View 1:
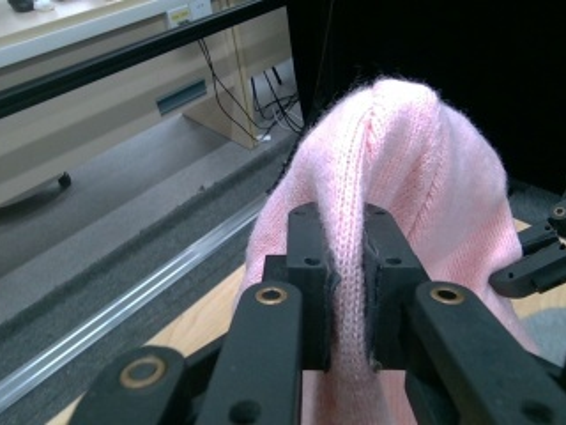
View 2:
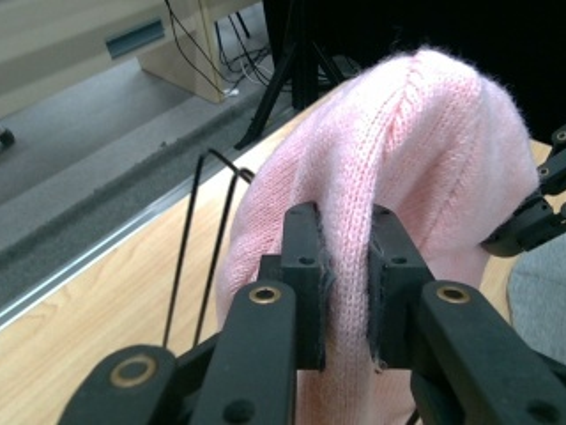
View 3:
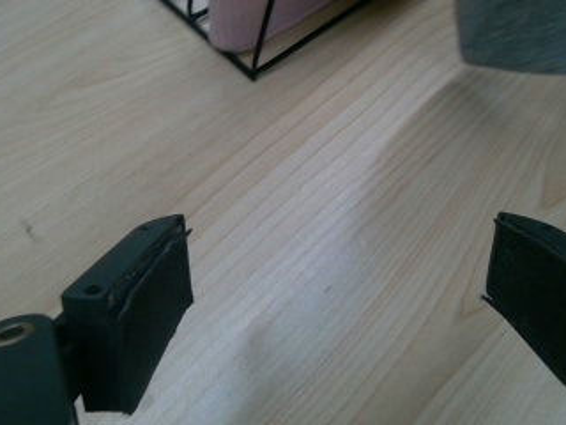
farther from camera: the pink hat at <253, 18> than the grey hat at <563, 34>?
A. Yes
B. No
A
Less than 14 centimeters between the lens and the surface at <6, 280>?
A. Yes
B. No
B
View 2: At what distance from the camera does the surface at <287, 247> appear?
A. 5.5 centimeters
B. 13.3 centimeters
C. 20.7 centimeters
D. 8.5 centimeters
D
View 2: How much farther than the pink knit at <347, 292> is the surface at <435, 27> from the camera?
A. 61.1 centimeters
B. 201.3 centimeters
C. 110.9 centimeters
C
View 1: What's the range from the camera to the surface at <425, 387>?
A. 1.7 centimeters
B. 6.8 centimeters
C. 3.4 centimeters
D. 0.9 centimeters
B
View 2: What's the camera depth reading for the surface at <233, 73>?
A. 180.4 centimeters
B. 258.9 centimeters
A
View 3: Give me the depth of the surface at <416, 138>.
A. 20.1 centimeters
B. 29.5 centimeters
A
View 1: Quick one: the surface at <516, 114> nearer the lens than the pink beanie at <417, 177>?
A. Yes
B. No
B
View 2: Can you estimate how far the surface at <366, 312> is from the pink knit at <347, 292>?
0.6 centimeters
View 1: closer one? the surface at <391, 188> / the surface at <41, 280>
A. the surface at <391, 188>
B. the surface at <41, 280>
A
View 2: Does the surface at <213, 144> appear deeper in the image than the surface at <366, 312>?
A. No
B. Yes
B
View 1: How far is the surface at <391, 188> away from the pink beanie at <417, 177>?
1.1 centimeters
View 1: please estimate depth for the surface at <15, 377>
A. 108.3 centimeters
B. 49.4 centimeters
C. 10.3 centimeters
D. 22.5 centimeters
A
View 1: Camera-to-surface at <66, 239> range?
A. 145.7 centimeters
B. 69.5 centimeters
A
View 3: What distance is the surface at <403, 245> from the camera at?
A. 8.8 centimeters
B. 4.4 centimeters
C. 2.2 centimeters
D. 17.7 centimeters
D
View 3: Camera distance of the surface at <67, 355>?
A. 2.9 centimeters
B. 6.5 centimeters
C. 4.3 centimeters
B
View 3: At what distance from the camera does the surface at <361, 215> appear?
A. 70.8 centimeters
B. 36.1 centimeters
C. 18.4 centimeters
C
